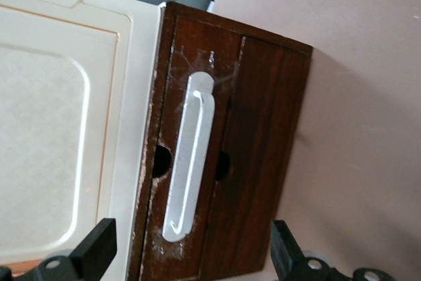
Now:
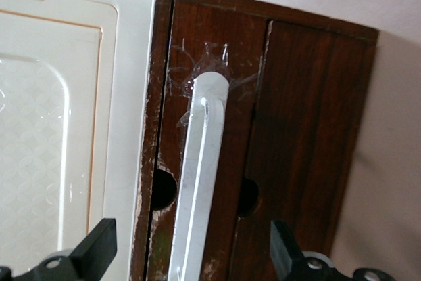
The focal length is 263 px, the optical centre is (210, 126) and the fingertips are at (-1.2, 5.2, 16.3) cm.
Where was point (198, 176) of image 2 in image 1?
[196, 148]
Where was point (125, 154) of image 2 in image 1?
[132, 134]
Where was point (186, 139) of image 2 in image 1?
[181, 122]
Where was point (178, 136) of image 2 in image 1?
[175, 119]
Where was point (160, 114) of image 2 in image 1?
[163, 102]
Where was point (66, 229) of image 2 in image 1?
[81, 196]
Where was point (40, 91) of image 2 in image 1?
[64, 82]
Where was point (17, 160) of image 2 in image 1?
[41, 138]
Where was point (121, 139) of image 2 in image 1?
[130, 122]
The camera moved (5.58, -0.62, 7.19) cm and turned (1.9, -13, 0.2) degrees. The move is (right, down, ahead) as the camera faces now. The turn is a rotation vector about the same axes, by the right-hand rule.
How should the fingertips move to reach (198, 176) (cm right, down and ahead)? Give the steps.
Same point in image 1: (196, 148)
Lens distortion: small
With the camera's turn undone = (196, 148) rotated by (-1.9, 13, -0.2) degrees = (256, 157)
Parallax in x = 256 - 198 = 58 px
Pixels from centre = 256 - 210 = 46 px
Depth = (focal length × move right - pixels from centre × move ahead) / parallax = (263 × 5.58 - 46 × 7.19) / 58 = (1467.54 - 330.74) / 58 = 1136.8 / 58 = 19.6 cm
Right of the camera = (x - centre x) × depth / focal length = (198 - 210) × 19.6 / 263 = -0.9 cm
Down from the camera = (y - centre y) × depth / focal length = (176 - 126) × 19.6 / 263 = 3.7 cm
From the fingertips = (right, down, depth) - fingertips = (-0.9, 3.7, 19.6) - (-1.2, 5.2, 16.3) = (0.3, -1.5, 3.3) cm
Between the fingers? no
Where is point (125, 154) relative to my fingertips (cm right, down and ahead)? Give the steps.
Same point in image 1: (132, 134)
Lens distortion: small
With the camera's turn undone = (132, 134) rotated by (-1.9, 13, -0.2) degrees = (194, 142)
Parallax in x = 194 - 125 = 69 px
Pixels from centre = 194 - 210 = -16 px
Depth = (focal length × move right - pixels from centre × move ahead) / parallax = (263 × 5.58 - (-16) × 7.19) / 69 = (1467.54 - (-115.04)) / 69 = 1582.58 / 69 = 22.9 cm
Right of the camera = (x - centre x) × depth / focal length = (125 - 210) × 22.9 / 263 = -7.4 cm
Down from the camera = (y - centre y) × depth / focal length = (154 - 126) × 22.9 / 263 = 2.4 cm
From the fingertips = (right, down, depth) - fingertips = (-7.4, 2.4, 22.9) - (-1.2, 5.2, 16.3) = (-6.2, -2.8, 6.6) cm
Between the fingers? no
